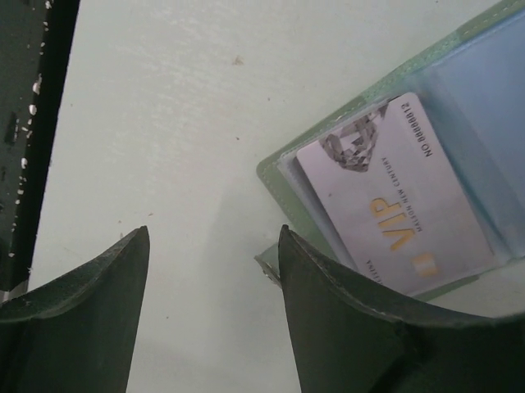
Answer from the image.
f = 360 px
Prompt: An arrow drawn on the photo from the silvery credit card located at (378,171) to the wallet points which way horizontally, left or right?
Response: right

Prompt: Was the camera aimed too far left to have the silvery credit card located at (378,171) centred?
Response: yes

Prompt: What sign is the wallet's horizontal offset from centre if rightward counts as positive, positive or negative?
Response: positive

